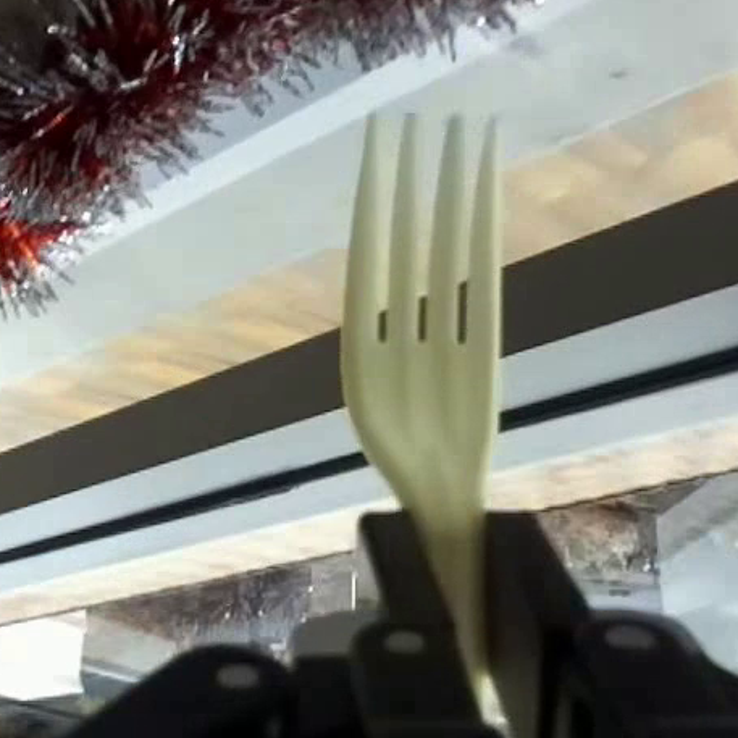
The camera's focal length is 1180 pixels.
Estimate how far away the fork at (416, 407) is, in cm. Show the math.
Real size ≈ 2.1 cm
Endpoints: (347, 406), (496, 409)
Apparent size = √((496 - 347)² + (409 - 406)²) = 149 px
Depth = focal length · real size / apparent size = 1180 · 2.1 / 149 = 16.6 cm
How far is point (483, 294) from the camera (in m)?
0.176
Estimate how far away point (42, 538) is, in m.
0.740
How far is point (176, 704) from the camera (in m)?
0.114
